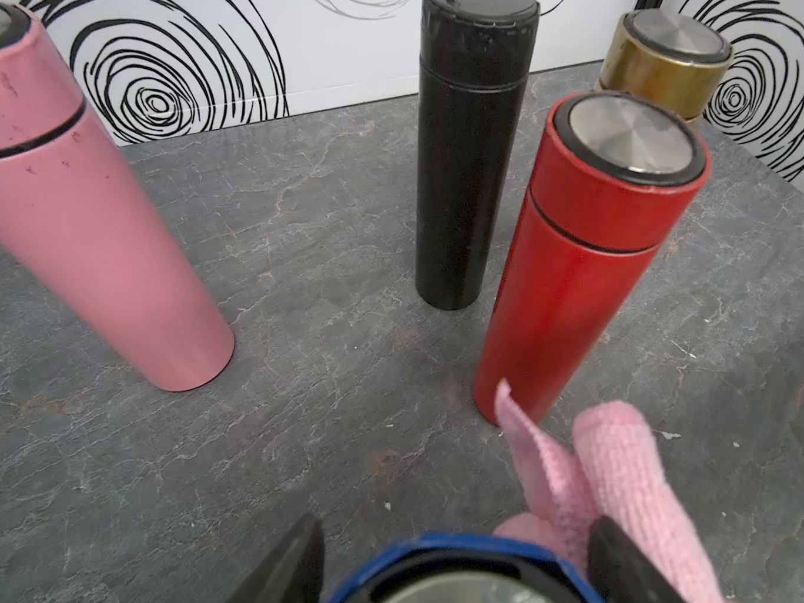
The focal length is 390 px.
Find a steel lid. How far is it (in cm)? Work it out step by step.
Pixel: (670, 33)
Endpoints: (624, 22), (731, 50)
Span in pixels = √((731 - 624)² + (50 - 22)²) = 111 px
Actual span ≈ 5.7 cm
Distance = focal length × actual span / span in pixels = 390 × 5.7 / 111 = 20.0 cm
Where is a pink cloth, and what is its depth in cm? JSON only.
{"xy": [592, 483], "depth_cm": 10.5}
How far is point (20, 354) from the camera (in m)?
0.304
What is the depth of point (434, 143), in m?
0.247
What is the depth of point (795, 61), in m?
0.548
